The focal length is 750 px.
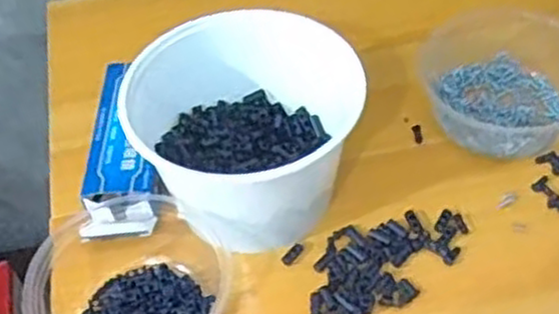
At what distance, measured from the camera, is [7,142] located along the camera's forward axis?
92.9 cm

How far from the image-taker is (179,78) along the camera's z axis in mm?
577

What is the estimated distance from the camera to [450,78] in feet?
2.125

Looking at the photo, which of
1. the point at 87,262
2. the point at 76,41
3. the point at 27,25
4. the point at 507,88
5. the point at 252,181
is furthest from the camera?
the point at 27,25

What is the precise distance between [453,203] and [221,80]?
0.204 m

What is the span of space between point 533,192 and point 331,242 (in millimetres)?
159

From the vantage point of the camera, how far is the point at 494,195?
1.886 feet

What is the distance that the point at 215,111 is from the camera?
0.605 m

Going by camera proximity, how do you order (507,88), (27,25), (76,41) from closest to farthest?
(507,88)
(76,41)
(27,25)

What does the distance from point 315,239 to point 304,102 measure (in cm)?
11.3

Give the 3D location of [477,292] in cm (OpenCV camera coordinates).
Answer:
(13.8, 9.5, 52.6)

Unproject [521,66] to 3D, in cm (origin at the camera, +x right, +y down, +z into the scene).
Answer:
(20.4, -7.6, 64.8)

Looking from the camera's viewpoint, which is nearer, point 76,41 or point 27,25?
point 76,41

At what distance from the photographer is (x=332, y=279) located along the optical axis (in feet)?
1.754

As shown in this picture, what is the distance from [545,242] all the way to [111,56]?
40.4cm

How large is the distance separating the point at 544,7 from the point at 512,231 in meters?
0.276

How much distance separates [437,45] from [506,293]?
0.746 feet

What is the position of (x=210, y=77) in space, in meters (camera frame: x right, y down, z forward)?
(-0.054, -0.063, 0.595)

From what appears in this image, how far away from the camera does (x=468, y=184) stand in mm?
582

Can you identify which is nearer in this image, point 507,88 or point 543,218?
point 543,218

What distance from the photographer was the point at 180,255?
55.4 cm

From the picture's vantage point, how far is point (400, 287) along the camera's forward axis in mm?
528
